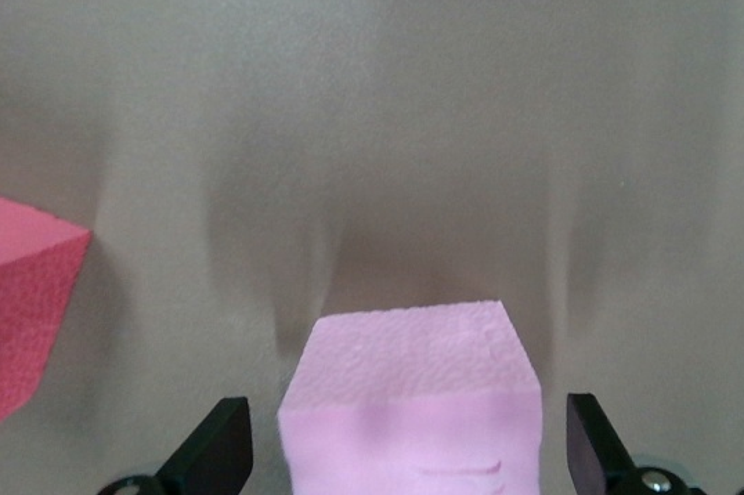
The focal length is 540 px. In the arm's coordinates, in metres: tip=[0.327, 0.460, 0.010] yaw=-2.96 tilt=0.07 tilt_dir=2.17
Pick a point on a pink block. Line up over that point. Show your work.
Pink block: at (411, 408)
Spot straight below the gripper: (409, 404)
Error right in the picture: about 0.003 m
Error up in the picture: about 0.026 m
Picture right, in the arm's axes = (cos(yaw), sin(yaw)) = (cos(-2.96), sin(-2.96)) = (-0.984, -0.181)
Picture up, in the arm's axes = (-sin(yaw), cos(yaw)) = (0.181, -0.984)
Move = error right * picture right + error up * picture up = 0.003 * (-0.984, -0.181) + 0.026 * (0.181, -0.984) = (0.002, -0.026) m
New position = tip + move = (0.327, 0.460) + (0.002, -0.026) = (0.329, 0.434) m
Length of the move = sqrt(0.002^2 + (-0.026)^2) = 0.026 m
Lined up already (within 0.02 m)? 0.026 >= 0.02, so no
